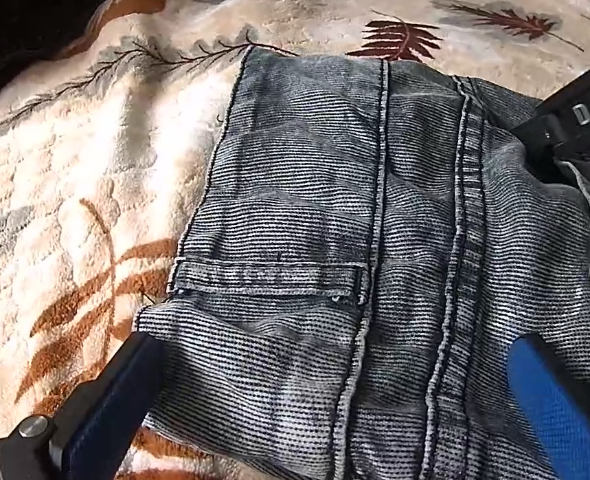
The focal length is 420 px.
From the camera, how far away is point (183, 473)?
0.357 ft

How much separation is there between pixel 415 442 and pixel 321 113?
4.74 inches

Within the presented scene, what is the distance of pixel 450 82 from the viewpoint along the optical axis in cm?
16.4

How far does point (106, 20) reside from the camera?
299mm

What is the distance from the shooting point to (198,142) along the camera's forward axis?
19.6 cm

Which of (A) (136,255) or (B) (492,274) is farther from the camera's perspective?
(A) (136,255)

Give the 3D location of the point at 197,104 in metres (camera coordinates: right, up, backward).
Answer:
(-0.056, 0.075, -0.224)

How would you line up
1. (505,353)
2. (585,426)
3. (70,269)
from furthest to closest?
(70,269)
(505,353)
(585,426)

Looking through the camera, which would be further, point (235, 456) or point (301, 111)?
point (301, 111)

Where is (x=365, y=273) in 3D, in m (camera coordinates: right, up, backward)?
(0.020, -0.009, -0.117)

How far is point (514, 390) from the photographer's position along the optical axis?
9.2 cm

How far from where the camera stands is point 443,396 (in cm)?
9.5

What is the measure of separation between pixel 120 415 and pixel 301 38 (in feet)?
0.89

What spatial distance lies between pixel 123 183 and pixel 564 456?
19.0cm

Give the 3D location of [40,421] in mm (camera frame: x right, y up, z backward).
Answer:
(-54, -38, -71)

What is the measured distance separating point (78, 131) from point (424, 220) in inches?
7.82

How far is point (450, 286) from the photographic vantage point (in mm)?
112

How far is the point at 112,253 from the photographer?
15.9cm

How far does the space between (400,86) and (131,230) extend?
125mm

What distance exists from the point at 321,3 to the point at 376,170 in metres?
0.26

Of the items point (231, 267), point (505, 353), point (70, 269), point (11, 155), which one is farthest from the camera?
point (11, 155)

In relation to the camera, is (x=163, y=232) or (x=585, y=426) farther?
(x=163, y=232)

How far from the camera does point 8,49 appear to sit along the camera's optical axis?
0.907 feet
